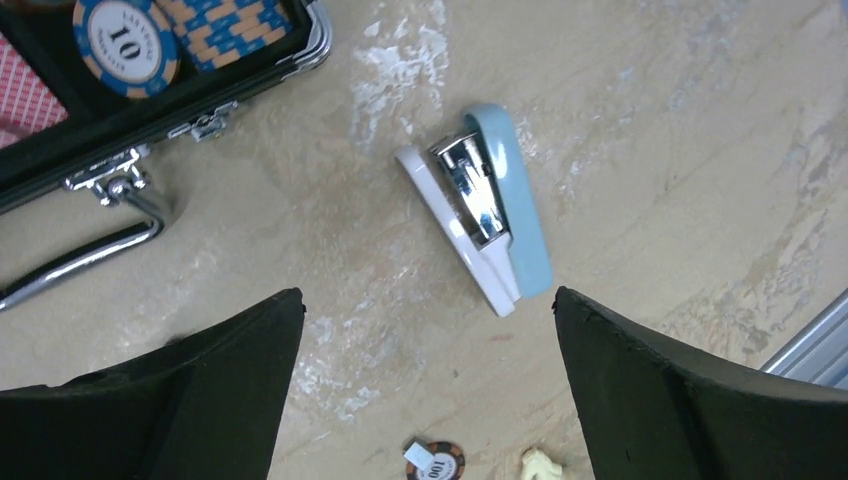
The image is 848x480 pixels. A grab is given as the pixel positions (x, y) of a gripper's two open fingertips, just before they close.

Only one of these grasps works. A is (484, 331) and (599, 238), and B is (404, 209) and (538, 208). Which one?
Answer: B

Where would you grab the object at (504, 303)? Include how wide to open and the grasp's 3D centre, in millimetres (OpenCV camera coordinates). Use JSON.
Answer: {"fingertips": [[425, 246], [534, 177]], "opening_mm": 69, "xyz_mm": [26, -18, 231]}

